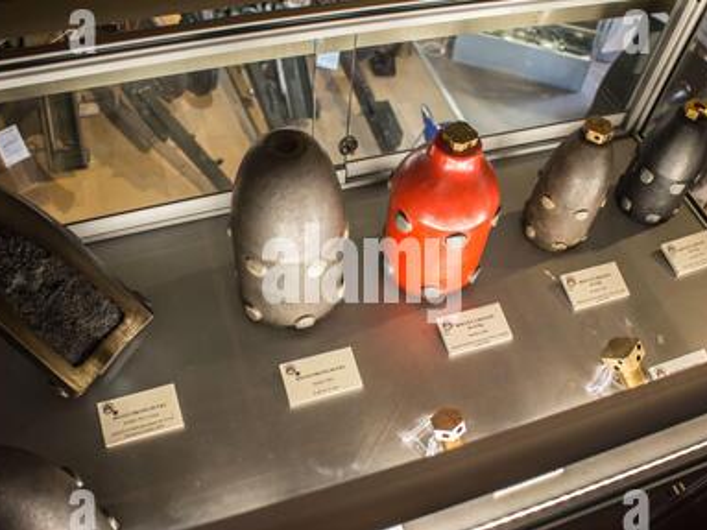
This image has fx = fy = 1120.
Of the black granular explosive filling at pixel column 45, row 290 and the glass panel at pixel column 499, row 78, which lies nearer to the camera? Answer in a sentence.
The black granular explosive filling is closest.
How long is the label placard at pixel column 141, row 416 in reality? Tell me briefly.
Roughly 8.5 cm at its longest.
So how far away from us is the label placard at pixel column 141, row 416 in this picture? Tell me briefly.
Roughly 116.6 cm from the viewpoint.
